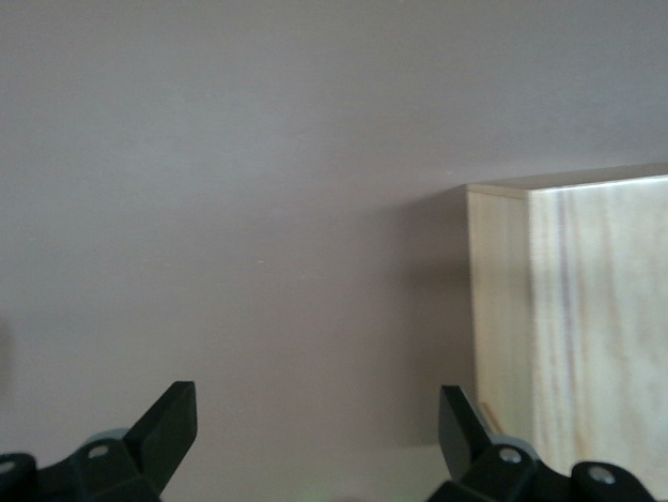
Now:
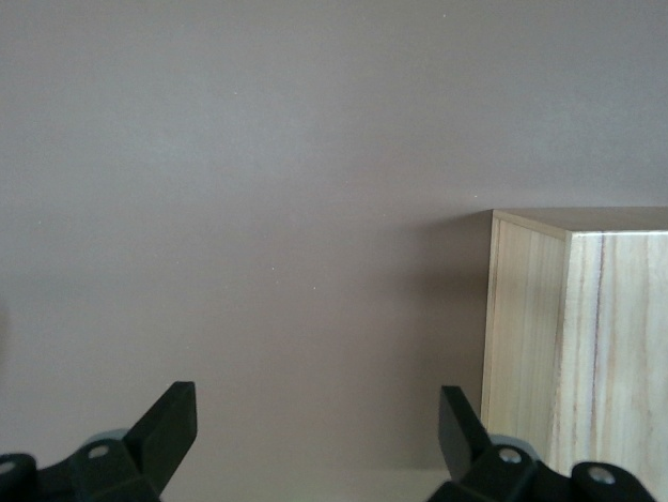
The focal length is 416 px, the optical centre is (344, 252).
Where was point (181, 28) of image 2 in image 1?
[150, 39]
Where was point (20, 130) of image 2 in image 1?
[7, 150]
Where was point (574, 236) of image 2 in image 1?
[532, 193]
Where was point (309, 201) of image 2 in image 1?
[288, 193]
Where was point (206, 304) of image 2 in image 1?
[199, 302]
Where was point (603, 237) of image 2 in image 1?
[560, 192]
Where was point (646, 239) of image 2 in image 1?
[601, 190]
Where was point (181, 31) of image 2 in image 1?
[150, 42]
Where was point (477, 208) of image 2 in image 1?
[451, 184]
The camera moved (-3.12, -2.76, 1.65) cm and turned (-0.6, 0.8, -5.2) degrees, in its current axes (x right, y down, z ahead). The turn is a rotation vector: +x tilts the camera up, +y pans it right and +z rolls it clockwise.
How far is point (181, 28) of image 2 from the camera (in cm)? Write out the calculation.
Match in image 1: (150, 39)
Lens distortion: small
With the camera's turn undone = (150, 39) rotated by (0.6, -0.8, 5.2) degrees = (162, 15)
Shift in x = 162 − 181 = -19 px
Pixels from centre = 162 − 344 = -182 px
Depth = (focal length × move right − pixels from centre × move ahead) ÷ shift = (416 × (-3.12) − (-182) × 1.65) ÷ (-19) = (-1297.92 − (-300.3)) ÷ (-19) = -997.62 ÷ (-19) = 52.5 cm
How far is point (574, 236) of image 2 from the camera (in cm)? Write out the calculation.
Match in image 1: (532, 193)
Lens distortion: small
With the camera's turn undone = (532, 193) rotated by (0.6, -0.8, 5.2) degrees = (530, 206)
Shift in x = 530 − 574 = -44 px
Pixels from centre = 530 − 344 = 186 px
Depth = (focal length × move right − pixels from centre × move ahead) ÷ shift = (416 × (-3.12) − 186 × 1.65) ÷ (-44) = (-1297.92 − 306.9) ÷ (-44) = -1604.82 ÷ (-44) = 36.5 cm
